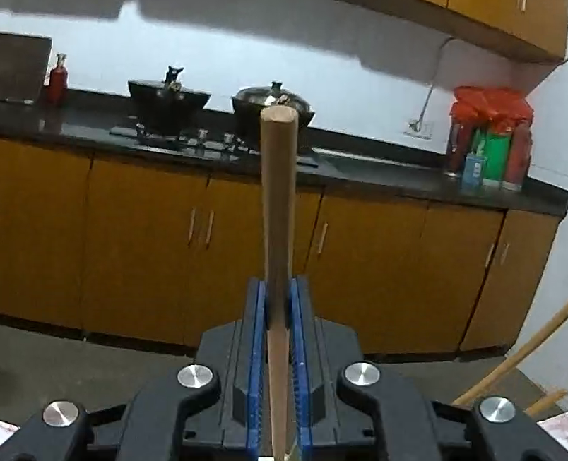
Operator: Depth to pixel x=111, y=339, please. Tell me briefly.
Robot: The range from the camera to pixel x=111, y=339 is 1.52 m.
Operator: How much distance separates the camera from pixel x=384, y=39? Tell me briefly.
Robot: The camera depth at pixel x=384, y=39 is 1.89 m.
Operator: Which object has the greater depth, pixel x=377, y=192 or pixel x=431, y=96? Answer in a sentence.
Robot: In terms of distance to the camera, between pixel x=377, y=192 and pixel x=431, y=96 the larger belongs to pixel x=431, y=96.
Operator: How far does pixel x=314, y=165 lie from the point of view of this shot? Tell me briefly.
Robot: The camera is separated from pixel x=314, y=165 by 1.56 m.
